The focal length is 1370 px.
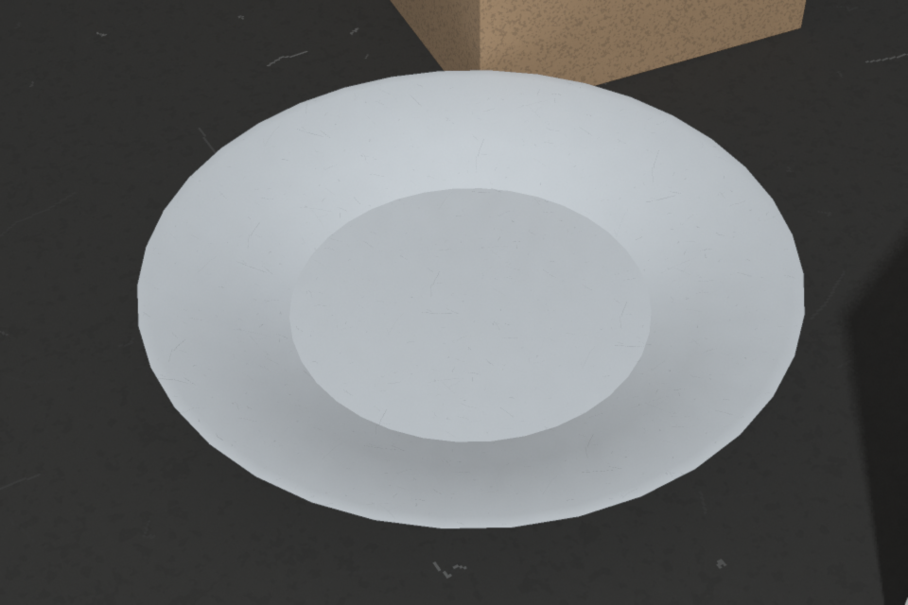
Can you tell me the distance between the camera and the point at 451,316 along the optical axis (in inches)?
13.95

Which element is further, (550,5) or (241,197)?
(550,5)

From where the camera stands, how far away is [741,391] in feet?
1.038

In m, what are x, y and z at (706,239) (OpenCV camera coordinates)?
(0.067, -0.017, 0.362)

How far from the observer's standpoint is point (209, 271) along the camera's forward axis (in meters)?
0.354

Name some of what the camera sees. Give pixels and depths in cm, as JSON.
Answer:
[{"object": "plate", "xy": [470, 299], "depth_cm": 35.9}]

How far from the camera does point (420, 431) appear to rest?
32.7 cm

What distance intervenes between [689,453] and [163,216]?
0.152m

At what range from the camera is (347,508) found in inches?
11.49

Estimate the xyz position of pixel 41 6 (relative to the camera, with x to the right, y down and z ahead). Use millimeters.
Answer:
(-142, -102, 471)

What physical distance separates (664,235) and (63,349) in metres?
0.161

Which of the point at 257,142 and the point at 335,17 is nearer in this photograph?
the point at 257,142

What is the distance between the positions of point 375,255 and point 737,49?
0.501 ft

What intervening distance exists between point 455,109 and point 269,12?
3.95 inches

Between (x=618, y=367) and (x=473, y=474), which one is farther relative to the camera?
(x=618, y=367)

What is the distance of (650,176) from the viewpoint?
381 mm

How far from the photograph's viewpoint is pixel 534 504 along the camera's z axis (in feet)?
0.962

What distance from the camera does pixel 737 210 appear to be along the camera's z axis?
14.31 inches
